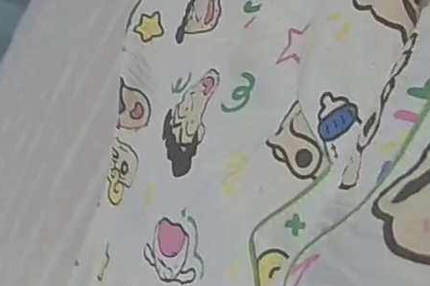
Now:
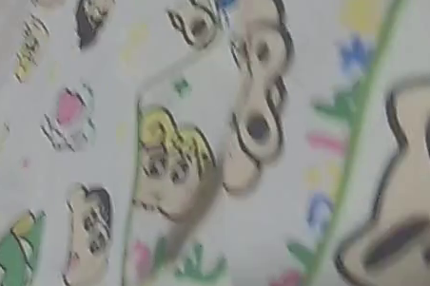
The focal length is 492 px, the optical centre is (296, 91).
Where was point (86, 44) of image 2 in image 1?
[180, 171]
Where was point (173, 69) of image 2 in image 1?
[283, 208]
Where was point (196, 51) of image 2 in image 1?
[305, 186]
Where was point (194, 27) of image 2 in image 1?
[298, 157]
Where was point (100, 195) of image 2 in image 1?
out of view
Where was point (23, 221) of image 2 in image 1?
out of view
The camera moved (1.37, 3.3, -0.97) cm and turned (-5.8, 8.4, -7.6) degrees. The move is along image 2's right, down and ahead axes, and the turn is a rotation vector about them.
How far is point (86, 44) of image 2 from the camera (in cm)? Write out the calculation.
Match in image 1: (180, 171)
Lens distortion: too large to triangulate
Estimated depth ~ 26.4 cm
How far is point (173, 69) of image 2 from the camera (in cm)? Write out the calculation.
Match in image 1: (283, 208)
Lens distortion: small
With the camera's turn undone = (283, 208) rotated by (5.8, -8.4, 7.6) degrees = (199, 150)
Disparity in y = 150 - 69 = 81 px
Pixels from centre = 150 - 91 = 59 px
Depth = (focal length * move down - pixels from centre * move ahead) / disparity = (492 * 3.3 - 59 * (-0.97)) / 81 = (1623.6 - (-57.23)) / 81 = 1680.83 / 81 = 20.8 cm
